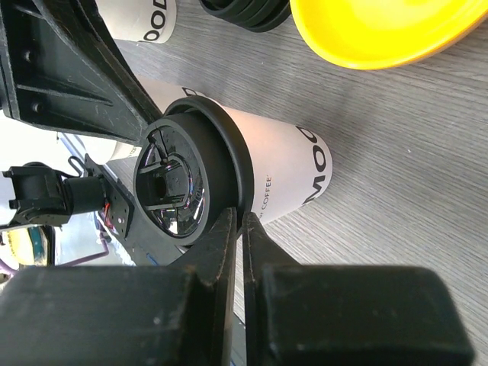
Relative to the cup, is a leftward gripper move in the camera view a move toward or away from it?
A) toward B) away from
A
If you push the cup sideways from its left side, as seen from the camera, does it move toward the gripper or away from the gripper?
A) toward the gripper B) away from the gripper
A
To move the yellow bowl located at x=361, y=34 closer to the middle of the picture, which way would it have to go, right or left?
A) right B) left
B
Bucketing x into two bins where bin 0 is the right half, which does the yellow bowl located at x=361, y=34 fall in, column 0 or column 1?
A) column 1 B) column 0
B
